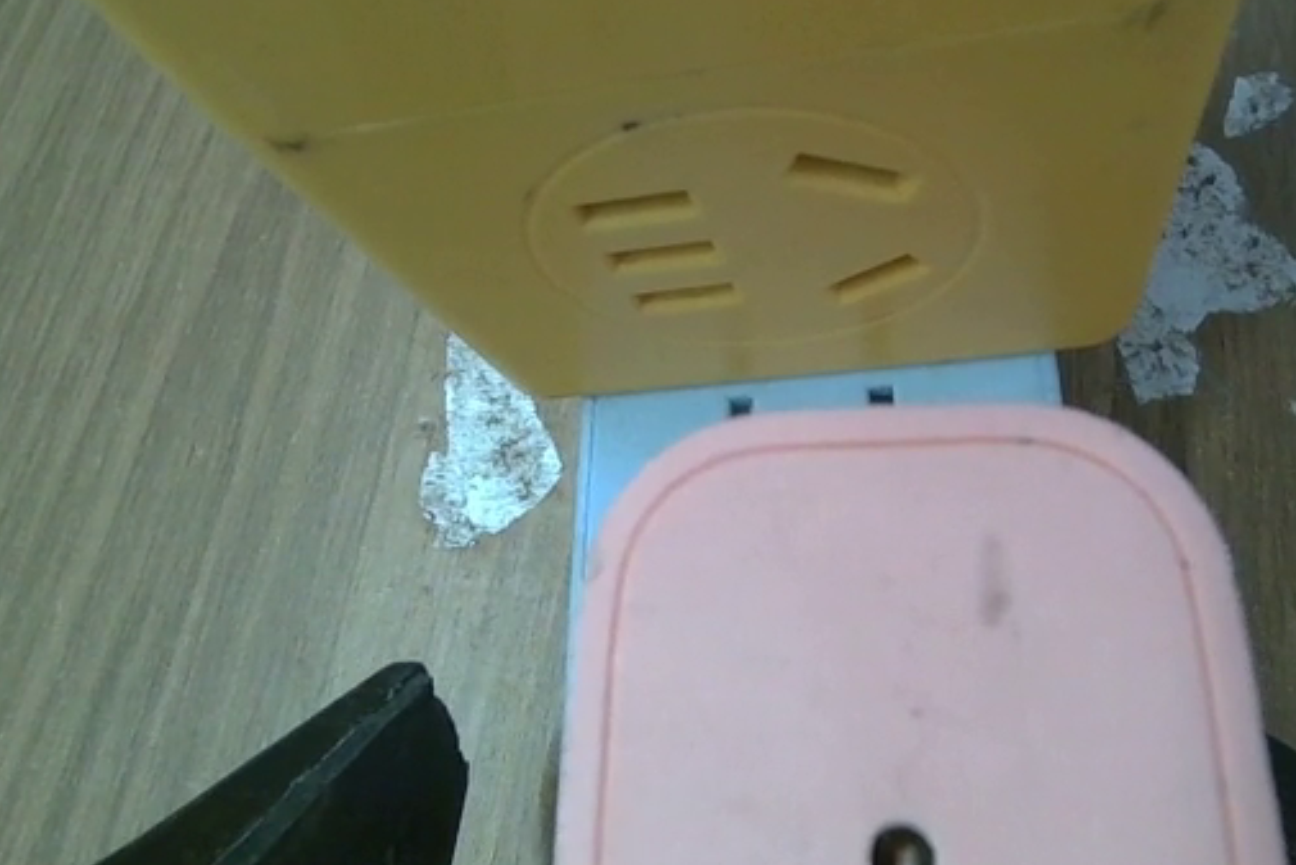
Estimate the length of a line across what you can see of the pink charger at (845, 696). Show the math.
True span: about 2.7 cm
Edges: (571, 696), (1253, 696)
Apparent span = 1253 - 571 = 682 px
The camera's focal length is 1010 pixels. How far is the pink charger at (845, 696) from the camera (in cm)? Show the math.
Depth = focal length * true span / apparent span = 1010 * 2.7 / 682 = 4.0 cm
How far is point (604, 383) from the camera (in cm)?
9.0
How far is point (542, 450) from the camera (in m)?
0.124
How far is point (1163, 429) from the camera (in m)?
0.112
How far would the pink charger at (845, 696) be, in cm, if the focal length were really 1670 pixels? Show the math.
Depth = focal length * true span / apparent span = 1670 * 2.7 / 682 = 6.6 cm
